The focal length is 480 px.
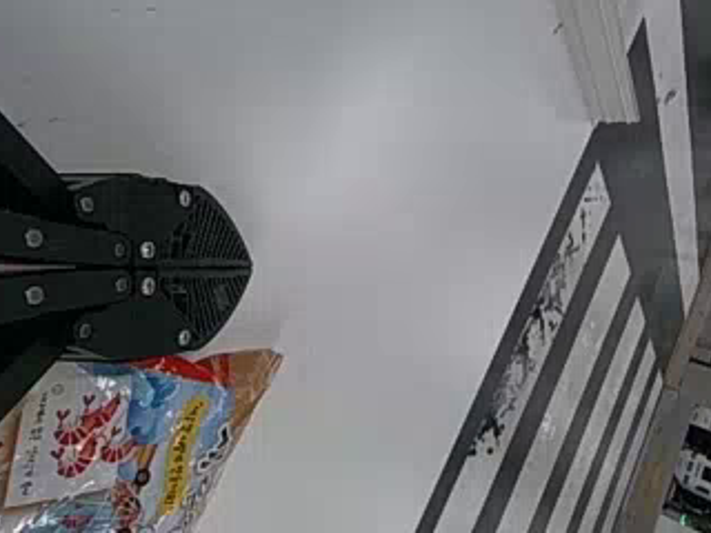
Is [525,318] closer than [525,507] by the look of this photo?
Yes

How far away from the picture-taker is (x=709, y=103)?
396.0 centimetres

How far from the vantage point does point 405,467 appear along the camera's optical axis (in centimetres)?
37.7

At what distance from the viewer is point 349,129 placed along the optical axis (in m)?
0.27

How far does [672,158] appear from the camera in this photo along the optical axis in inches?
137.19

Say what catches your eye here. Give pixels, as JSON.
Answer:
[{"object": "pale bag", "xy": [165, 443]}]

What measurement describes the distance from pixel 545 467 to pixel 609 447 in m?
1.55

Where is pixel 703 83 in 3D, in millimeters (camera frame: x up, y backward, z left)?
(1486, -3650, -2809)

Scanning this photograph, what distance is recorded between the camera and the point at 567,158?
468mm

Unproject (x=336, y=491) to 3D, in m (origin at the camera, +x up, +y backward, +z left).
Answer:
(-0.153, -0.328, 0.012)

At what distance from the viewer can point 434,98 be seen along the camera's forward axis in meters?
0.31

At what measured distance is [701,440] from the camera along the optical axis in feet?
23.43

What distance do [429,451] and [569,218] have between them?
7.372 ft

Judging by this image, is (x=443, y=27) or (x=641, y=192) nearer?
(x=443, y=27)

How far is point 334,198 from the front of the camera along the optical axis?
0.27 metres

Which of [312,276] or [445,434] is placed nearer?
[312,276]

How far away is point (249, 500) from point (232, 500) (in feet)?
0.04

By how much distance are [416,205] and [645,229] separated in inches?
146.07
